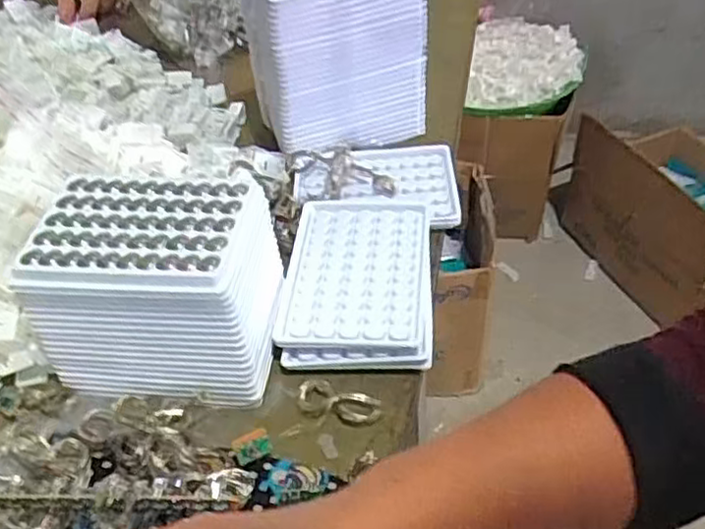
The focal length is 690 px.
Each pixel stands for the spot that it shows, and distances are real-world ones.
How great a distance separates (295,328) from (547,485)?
0.198 meters

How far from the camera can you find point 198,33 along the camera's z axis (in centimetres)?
73.9

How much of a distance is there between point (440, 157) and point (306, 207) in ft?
0.427

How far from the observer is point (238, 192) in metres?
0.420

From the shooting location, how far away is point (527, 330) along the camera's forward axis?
4.373 feet

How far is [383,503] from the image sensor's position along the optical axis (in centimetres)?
27.8

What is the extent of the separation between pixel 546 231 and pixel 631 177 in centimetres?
27.3

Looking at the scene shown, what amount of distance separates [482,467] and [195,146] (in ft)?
1.377

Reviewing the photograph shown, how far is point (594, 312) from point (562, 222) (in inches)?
10.57

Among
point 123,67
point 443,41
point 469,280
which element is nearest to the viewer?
point 123,67

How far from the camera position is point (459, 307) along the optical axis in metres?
1.095

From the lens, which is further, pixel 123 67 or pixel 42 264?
pixel 123 67

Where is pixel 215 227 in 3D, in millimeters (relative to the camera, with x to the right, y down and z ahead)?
(-78, -21, 397)

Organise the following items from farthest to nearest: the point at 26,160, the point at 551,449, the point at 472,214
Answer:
the point at 472,214
the point at 26,160
the point at 551,449

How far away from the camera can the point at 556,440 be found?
0.305m

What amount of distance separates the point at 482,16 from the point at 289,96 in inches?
40.49

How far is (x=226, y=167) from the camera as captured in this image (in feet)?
1.841

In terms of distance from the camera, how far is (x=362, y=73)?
0.568m

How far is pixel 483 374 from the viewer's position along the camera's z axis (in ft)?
4.002

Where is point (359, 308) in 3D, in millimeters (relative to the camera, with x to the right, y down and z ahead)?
(4, 28, 449)

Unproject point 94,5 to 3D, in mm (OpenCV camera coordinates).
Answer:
(-306, -308, 822)

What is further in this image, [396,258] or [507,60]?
[507,60]

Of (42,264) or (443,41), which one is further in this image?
(443,41)
